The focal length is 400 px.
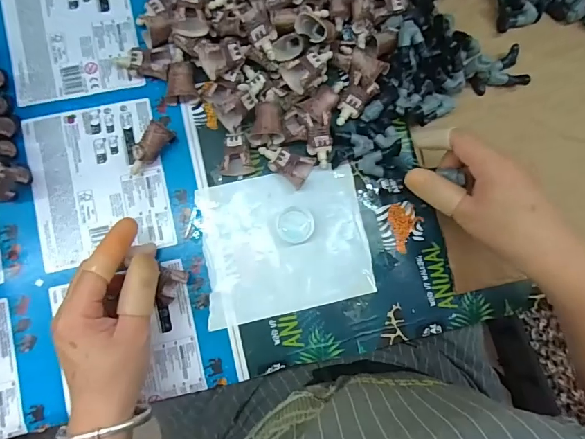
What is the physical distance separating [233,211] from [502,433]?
0.807ft

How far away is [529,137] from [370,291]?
0.700ft

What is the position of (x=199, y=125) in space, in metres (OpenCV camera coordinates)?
(-0.084, -0.085, 0.359)

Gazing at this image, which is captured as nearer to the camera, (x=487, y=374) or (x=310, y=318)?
(x=310, y=318)

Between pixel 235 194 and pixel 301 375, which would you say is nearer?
pixel 235 194

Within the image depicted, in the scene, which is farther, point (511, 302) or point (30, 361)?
point (511, 302)

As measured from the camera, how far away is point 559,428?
20.5cm

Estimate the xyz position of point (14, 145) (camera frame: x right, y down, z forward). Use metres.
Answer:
(-0.232, -0.062, 0.333)

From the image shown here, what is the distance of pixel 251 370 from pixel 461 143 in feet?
0.810

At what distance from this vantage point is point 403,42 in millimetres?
361

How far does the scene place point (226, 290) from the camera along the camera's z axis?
1.119 feet

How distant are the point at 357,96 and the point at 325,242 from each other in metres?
0.134

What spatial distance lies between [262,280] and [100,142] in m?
0.187

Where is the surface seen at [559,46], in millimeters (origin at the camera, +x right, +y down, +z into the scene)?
(274, -178, 409)

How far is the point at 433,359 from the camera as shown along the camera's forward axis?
0.428m

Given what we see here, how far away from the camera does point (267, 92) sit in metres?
0.348

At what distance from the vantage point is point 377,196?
366 mm

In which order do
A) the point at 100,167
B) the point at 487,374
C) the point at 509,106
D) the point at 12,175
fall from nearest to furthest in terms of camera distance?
the point at 12,175, the point at 100,167, the point at 509,106, the point at 487,374

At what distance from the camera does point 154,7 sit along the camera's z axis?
0.352 m

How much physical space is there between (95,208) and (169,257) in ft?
0.252

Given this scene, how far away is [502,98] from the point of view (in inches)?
15.38

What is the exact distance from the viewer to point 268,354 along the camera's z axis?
337 mm

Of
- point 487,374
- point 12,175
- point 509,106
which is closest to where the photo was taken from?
point 12,175
